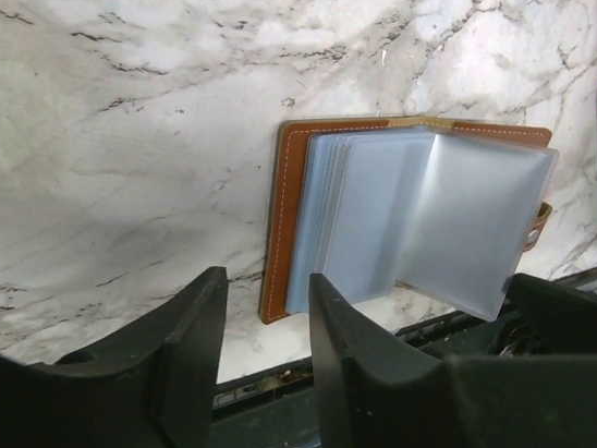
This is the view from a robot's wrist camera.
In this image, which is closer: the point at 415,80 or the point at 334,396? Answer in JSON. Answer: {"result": "point at 334,396"}
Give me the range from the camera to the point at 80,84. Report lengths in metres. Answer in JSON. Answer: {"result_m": 0.128}
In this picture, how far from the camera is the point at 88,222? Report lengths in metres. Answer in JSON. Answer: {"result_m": 0.148}
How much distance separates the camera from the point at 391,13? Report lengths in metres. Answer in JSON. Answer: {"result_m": 0.182}
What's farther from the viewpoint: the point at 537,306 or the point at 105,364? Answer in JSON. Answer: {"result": "point at 537,306"}
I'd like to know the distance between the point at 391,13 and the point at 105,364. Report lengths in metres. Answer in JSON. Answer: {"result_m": 0.174}
